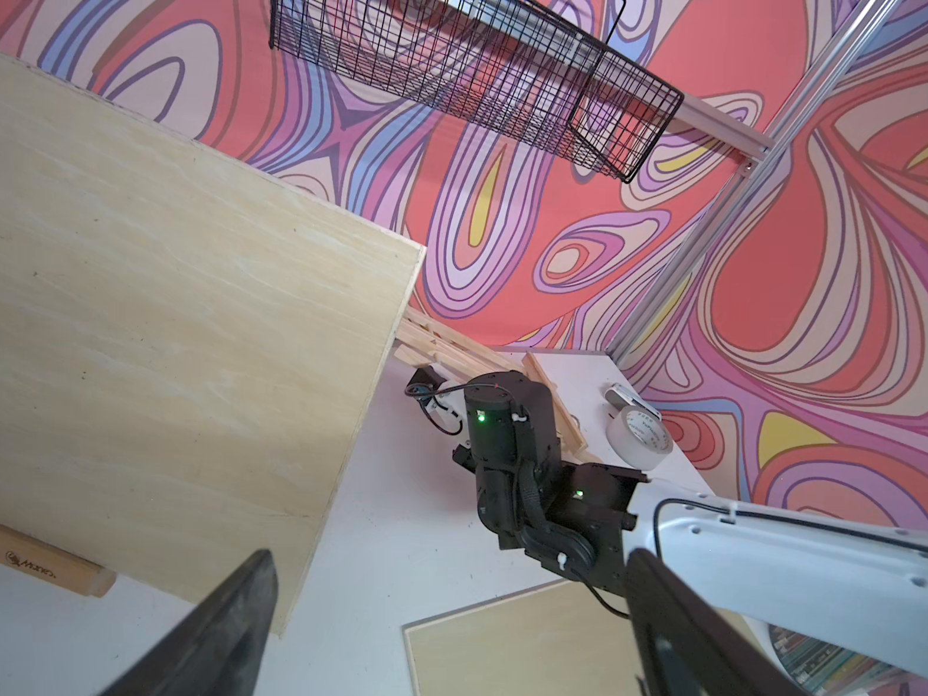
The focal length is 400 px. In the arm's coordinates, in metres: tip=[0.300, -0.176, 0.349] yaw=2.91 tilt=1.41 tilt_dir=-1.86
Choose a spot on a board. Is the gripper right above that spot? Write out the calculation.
Board: at (139, 313)
Spot straight below the gripper: below the image
Gap right in the image ≈ -0.176 m
Gap up in the image ≈ 0.173 m
Image right, in the arm's axes = (cos(yaw), sin(yaw)) = (cos(2.91), sin(2.91)) = (-0.973, 0.230)
Image up, in the arm's axes = (-sin(yaw), cos(yaw)) = (-0.230, -0.973)
Move = gap right × image right + gap up × image up = -0.176 × (-0.973, 0.230) + 0.173 × (-0.230, -0.973) = (0.131, -0.209) m
Goal = tip + move = (0.300, -0.176) + (0.131, -0.209) = (0.431, -0.385) m
Length of the move = √(0.131² + (-0.209)²) = 0.247 m
Lined up (within 0.02 m)? 0.247 ≥ 0.02, so no
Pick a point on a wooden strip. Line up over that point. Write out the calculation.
Wooden strip: at (25, 547)
Spot straight below the gripper: below the image
Gap right in the image ≈ -0.224 m
Gap up in the image ≈ 0.103 m
Image right, in the arm's axes = (cos(yaw), sin(yaw)) = (cos(2.91), sin(2.91)) = (-0.973, 0.230)
Image up, in the arm's axes = (-sin(yaw), cos(yaw)) = (-0.230, -0.973)
Move = gap right × image right + gap up × image up = -0.224 × (-0.973, 0.230) + 0.103 × (-0.230, -0.973) = (0.194, -0.152) m
Goal = tip + move = (0.300, -0.176) + (0.194, -0.152) = (0.494, -0.328) m
Length of the move = √(0.194² + (-0.152)²) = 0.246 m
Lined up before moving (within 0.02 m)? 0.246 ≥ 0.02, so no
